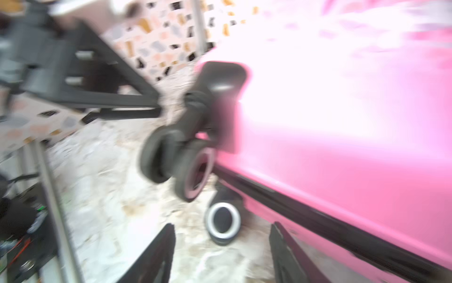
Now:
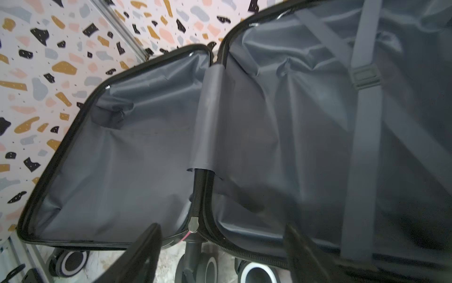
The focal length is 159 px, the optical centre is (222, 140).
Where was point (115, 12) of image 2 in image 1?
[201, 2]
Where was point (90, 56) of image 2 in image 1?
[165, 26]
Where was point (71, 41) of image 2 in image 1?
[158, 7]
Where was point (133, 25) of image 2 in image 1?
[212, 18]
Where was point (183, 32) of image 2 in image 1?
hidden
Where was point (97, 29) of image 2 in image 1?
[181, 8]
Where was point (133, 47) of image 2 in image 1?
[199, 36]
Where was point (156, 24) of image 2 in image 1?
[234, 24]
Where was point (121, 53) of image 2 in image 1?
[189, 36]
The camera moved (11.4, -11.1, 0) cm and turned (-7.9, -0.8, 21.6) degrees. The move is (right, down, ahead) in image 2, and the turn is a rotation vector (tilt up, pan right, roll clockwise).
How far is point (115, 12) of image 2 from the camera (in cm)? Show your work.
In image 1: (201, 2)
Lens distortion: small, but non-square pixels can throw off triangulation
Depth ~ 60.3 cm
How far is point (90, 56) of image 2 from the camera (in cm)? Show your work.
In image 1: (165, 26)
Lens distortion: small, but non-square pixels can throw off triangulation
Depth ~ 60.0 cm
